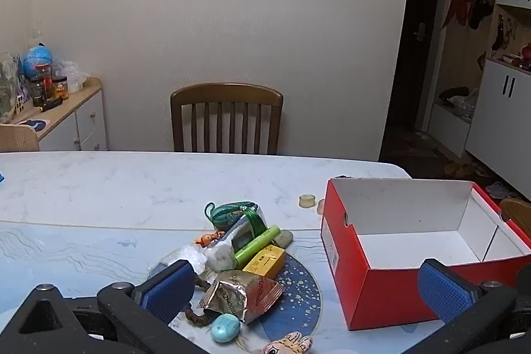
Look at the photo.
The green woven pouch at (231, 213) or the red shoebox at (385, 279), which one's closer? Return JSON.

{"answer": "red shoebox"}

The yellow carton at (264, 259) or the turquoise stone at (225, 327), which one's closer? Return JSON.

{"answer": "turquoise stone"}

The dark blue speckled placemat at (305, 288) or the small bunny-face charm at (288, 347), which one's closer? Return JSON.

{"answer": "small bunny-face charm"}

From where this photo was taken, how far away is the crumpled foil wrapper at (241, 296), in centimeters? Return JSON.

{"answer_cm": 36.9}

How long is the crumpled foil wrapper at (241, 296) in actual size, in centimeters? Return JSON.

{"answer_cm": 7.8}

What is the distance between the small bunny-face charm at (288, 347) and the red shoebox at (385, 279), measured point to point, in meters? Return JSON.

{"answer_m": 0.126}

